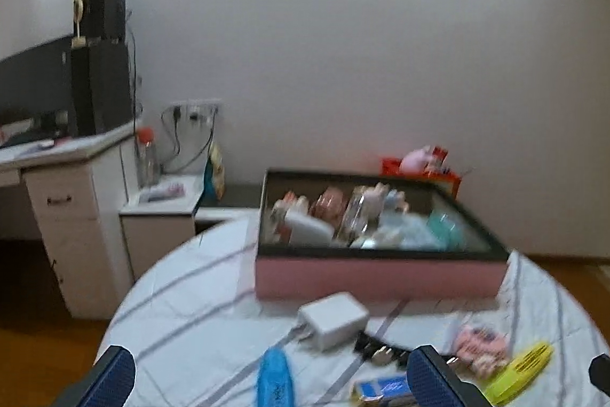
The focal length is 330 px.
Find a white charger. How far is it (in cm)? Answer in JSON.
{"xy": [332, 320], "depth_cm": 26.0}
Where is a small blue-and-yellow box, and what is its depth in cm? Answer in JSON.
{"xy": [382, 393], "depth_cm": 20.2}
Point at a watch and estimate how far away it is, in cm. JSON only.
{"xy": [377, 349], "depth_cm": 24.4}
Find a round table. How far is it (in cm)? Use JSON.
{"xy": [180, 286], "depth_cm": 32.2}
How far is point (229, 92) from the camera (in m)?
1.280
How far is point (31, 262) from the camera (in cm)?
161.0
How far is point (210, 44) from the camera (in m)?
1.167
